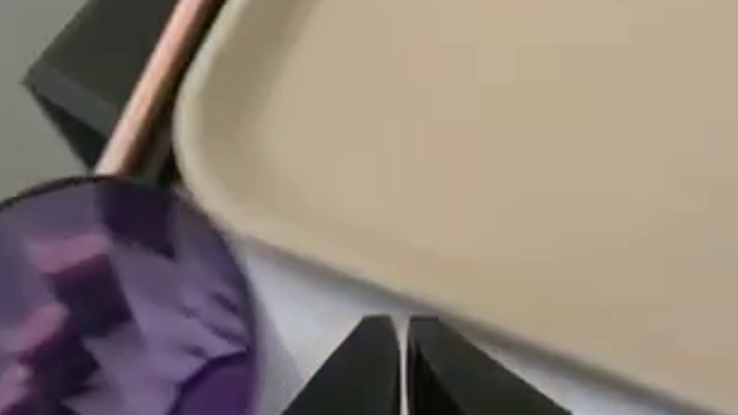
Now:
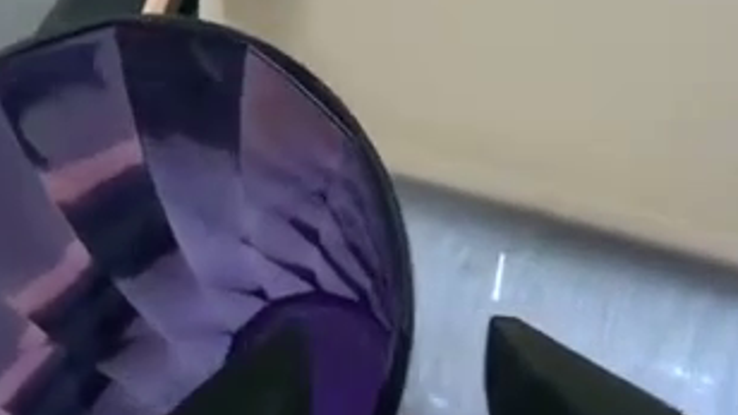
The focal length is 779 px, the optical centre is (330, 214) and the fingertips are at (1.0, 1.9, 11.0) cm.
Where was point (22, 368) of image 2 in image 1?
[6, 393]
